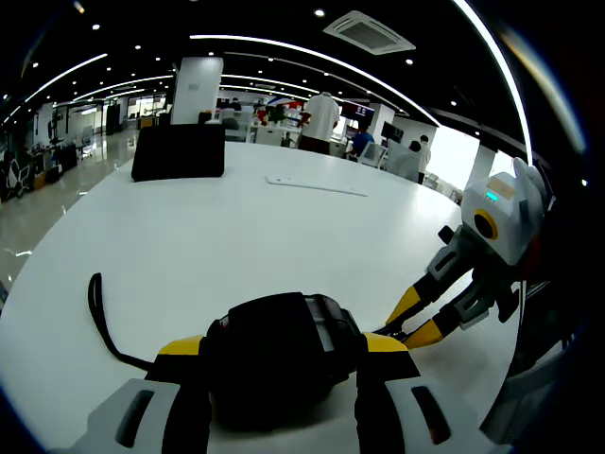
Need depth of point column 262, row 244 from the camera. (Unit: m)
That's 0.252 m.

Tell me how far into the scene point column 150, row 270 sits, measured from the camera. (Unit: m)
Point column 150, row 270 sits about 0.172 m away.

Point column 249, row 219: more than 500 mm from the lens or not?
No.

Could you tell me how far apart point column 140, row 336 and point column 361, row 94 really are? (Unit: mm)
They're about 7773 mm apart.

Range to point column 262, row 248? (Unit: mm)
247 mm, roughly.

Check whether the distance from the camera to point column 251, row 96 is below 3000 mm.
No.

